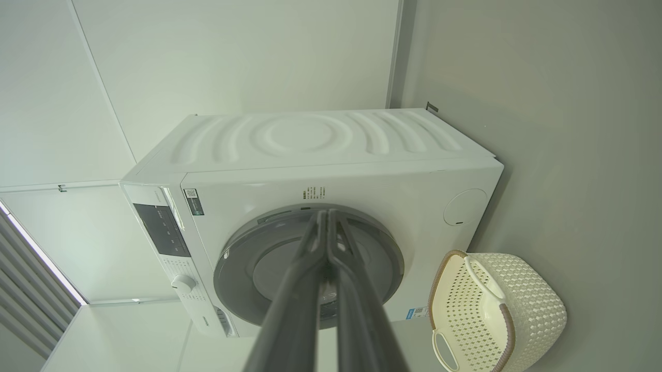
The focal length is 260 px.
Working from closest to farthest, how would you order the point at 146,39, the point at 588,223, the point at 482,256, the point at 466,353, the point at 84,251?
the point at 588,223 < the point at 482,256 < the point at 466,353 < the point at 146,39 < the point at 84,251

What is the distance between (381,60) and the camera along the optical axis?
0.99m

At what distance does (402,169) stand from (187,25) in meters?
0.90

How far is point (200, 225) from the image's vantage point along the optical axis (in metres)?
0.54

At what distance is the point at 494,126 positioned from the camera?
1.927ft

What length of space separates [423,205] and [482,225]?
220 millimetres

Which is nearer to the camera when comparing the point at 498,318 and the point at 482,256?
the point at 482,256

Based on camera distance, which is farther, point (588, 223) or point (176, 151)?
point (176, 151)

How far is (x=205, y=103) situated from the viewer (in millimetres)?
1017

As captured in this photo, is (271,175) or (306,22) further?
(306,22)

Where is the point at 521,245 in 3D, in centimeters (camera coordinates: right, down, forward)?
(41.8, 13.1, 54.2)

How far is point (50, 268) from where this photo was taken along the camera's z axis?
1270 millimetres

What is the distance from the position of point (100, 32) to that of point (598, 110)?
52.52 inches

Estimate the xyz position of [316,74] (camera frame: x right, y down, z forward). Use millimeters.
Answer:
(-49, -433, 999)

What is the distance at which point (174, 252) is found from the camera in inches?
22.85

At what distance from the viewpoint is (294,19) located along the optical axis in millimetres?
896

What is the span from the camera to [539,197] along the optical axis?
1.637 ft

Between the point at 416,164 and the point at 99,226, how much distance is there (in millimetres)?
1458

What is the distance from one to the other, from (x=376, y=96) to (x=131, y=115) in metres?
0.98

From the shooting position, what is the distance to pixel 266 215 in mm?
536

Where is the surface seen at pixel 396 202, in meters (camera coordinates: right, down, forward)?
(0.146, 0.037, 0.549)

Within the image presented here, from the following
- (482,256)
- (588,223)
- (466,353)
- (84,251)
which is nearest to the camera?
(588,223)

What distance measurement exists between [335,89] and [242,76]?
36.5 cm
